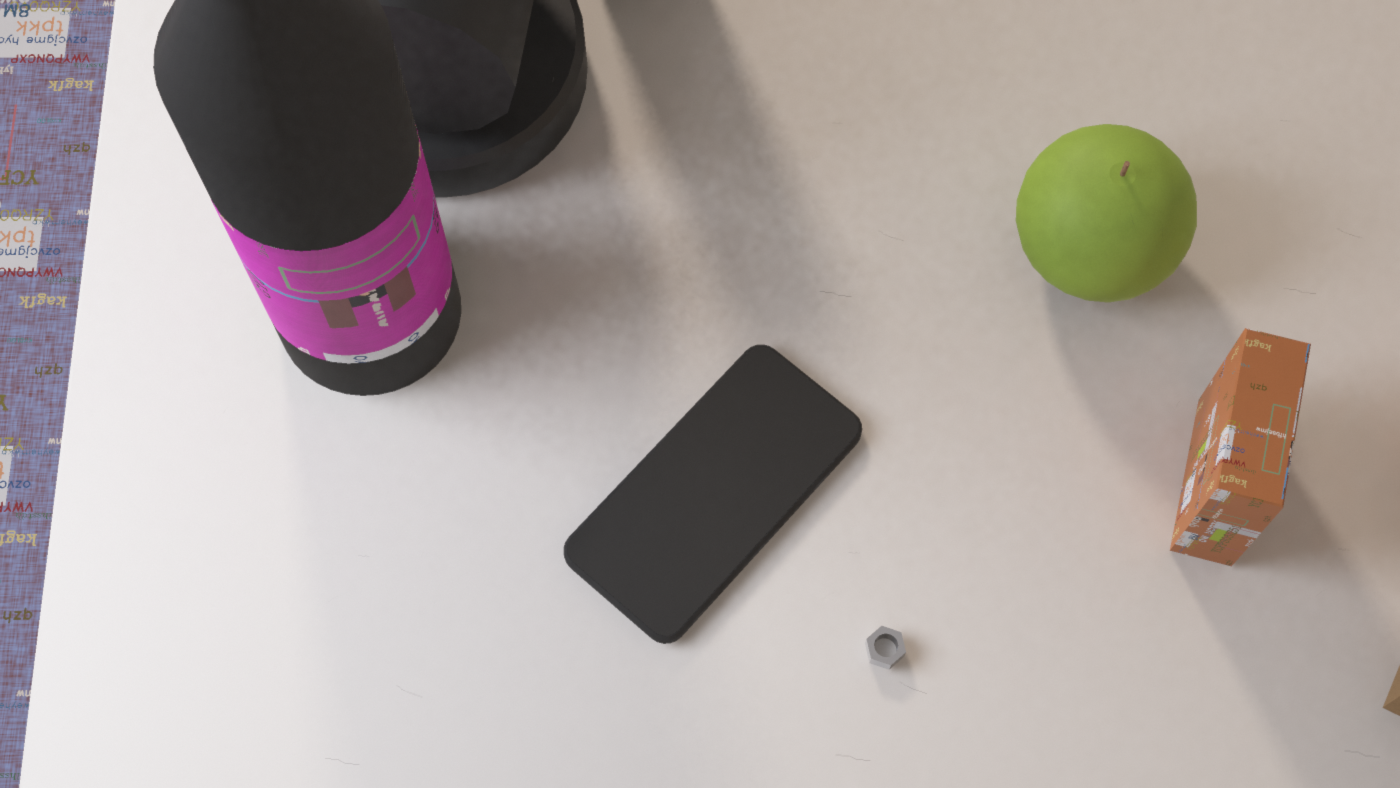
Need depth of the box seen at (1241,447) from the camera. In cm, please. No need to be exact. Number only.
Answer: 82
Where along the depth axis is the nut seen at (891,636), counting from the camera, in cm? No need to be exact. Number only.
Answer: 87
Report the point-to-point distance between the phone seen at (712,493) and the nut seen at (891,636). In cm, please. No need to be exact. Number only.
Answer: 10
What's the range from the camera to the spot at pixel (1316,635), in cm? No need to be exact. Number only.
Answer: 88
I want to know how far the spot at pixel (968,90) is from the camera. In cm, please. No need to be exact. Number only.
Answer: 98
Guess how far the spot at pixel (645,556) is from the lens. In cm, please. No need to be exact. Number only.
Answer: 88
